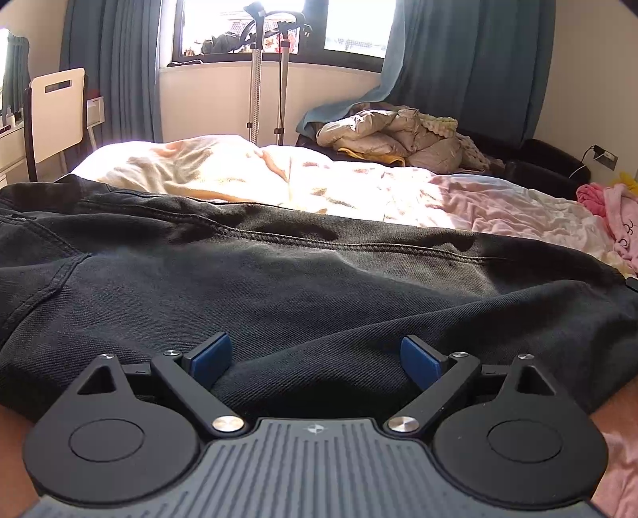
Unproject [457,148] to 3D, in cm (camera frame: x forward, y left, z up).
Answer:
(112.2, -61.5, 51.3)

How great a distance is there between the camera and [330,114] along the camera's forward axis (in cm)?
130.2

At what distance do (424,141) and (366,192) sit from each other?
92.8 centimetres

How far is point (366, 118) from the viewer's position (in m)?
1.047

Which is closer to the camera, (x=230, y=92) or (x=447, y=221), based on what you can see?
(x=447, y=221)

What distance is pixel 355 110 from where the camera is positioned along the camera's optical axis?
128.9 centimetres

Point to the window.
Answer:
(359,28)

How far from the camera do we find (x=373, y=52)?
1426 mm

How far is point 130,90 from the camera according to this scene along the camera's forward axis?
1.187 m

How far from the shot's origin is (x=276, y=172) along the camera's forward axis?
0.419m

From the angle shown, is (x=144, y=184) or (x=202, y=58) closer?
(x=144, y=184)

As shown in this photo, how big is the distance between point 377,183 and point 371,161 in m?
0.766

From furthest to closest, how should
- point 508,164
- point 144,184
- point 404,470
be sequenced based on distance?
point 508,164, point 144,184, point 404,470

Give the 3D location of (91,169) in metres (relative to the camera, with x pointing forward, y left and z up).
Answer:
(0.351, 0.350, 0.150)

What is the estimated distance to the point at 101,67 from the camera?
106.4cm

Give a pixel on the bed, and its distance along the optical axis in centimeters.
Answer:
(359, 187), 41.4 centimeters

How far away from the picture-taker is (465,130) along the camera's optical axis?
5.039 ft

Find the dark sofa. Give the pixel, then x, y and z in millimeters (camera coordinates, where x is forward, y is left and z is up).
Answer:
(550, 159), at (1325, -1435, 656)

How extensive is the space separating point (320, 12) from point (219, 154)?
1558mm

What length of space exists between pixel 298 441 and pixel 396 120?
50.72 inches
